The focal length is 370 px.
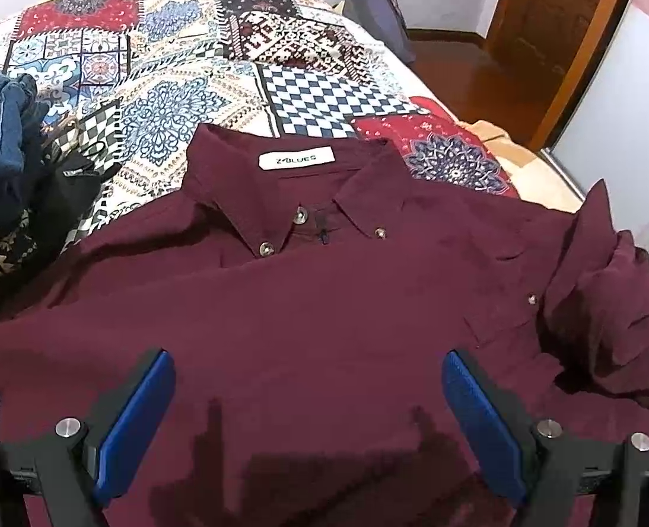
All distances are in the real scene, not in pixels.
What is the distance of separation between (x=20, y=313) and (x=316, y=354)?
0.738 ft

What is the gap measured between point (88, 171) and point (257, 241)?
19.3 centimetres

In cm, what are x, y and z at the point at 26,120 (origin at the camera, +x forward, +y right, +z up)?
(20.7, -24.3, 11.7)

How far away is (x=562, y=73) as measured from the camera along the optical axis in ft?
4.575

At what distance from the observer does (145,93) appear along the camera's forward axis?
348 mm

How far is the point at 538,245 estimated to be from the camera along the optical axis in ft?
1.033

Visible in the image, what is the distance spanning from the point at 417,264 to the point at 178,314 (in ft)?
0.564

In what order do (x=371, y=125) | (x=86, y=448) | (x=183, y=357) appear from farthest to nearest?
(x=371, y=125)
(x=183, y=357)
(x=86, y=448)

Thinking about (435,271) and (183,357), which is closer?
(183,357)

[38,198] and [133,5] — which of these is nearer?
[38,198]

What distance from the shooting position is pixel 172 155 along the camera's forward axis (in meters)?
0.307

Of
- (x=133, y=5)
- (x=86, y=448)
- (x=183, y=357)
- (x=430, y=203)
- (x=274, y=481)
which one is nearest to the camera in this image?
(x=86, y=448)

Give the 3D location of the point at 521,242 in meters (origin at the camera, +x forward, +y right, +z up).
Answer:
(0.313, 0.189, 0.019)

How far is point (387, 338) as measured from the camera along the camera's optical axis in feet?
0.701

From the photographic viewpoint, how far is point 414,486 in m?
0.148

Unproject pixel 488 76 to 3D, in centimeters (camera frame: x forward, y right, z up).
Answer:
(163.0, 89.0, 99.6)

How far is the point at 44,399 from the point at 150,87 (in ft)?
1.136

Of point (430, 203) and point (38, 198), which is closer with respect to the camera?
point (38, 198)

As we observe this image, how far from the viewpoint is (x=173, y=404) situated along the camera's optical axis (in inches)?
6.70

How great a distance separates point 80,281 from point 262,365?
0.510 ft

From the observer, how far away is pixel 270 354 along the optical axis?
198mm

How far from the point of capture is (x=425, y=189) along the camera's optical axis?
0.341 metres

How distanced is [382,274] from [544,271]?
0.535ft
